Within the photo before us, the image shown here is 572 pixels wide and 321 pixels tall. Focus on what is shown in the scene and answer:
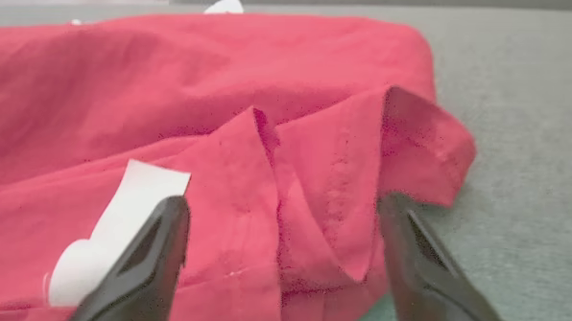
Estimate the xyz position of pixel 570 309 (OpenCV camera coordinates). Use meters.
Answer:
(0.089, 0.047, 0.147)

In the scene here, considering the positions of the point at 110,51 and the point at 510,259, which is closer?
the point at 510,259

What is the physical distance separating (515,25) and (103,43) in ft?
0.793

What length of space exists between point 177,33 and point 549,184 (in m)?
0.167

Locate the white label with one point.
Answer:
(114,235)

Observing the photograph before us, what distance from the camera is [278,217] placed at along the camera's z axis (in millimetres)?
148

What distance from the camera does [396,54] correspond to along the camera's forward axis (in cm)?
20.0

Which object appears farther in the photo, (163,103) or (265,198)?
(163,103)

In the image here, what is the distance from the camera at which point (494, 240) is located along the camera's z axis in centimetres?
16.7

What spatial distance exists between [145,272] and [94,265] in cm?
7.0

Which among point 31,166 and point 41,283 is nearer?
point 41,283

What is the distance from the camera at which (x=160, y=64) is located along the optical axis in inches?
7.96

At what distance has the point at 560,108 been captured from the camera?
8.67 inches

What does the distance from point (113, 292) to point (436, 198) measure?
122 millimetres

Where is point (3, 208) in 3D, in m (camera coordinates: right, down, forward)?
(-0.100, 0.017, 0.164)

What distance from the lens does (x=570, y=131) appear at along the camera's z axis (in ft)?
0.679

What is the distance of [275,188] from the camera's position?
15.4 cm

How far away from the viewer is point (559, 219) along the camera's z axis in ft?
0.563
